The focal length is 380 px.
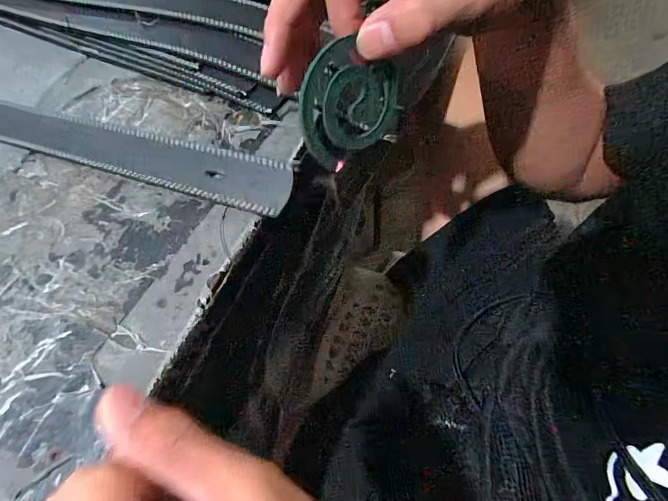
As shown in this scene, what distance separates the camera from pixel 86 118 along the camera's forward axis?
0.879ft

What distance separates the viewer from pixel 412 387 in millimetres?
415

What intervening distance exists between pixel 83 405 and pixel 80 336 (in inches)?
1.42

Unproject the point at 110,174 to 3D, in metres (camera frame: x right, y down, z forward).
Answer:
(-0.146, -0.050, 0.243)

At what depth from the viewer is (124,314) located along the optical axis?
0.198 meters

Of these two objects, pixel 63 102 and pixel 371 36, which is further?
pixel 63 102

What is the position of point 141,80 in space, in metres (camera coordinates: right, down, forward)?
(-0.148, -0.131, 0.286)

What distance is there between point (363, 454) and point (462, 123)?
38.3 cm

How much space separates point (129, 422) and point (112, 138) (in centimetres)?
19.7

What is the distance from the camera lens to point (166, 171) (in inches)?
9.30

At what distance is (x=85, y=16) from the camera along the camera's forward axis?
0.959ft

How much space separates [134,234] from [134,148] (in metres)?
0.064

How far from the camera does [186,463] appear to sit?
0.129 metres

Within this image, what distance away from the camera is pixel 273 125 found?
0.828ft

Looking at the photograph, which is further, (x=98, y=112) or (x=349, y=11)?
(x=98, y=112)

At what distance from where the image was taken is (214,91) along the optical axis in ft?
0.870

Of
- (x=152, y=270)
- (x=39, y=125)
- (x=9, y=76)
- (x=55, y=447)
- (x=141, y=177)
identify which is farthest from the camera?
(x=9, y=76)

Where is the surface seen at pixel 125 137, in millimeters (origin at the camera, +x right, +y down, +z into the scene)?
(-140, -76, 249)

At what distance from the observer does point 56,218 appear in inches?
9.06

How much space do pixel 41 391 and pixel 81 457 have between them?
0.042 m

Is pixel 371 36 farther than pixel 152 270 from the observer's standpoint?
No

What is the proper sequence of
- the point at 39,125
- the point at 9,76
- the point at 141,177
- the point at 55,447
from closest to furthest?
the point at 55,447, the point at 141,177, the point at 39,125, the point at 9,76

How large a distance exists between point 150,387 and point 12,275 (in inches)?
4.56
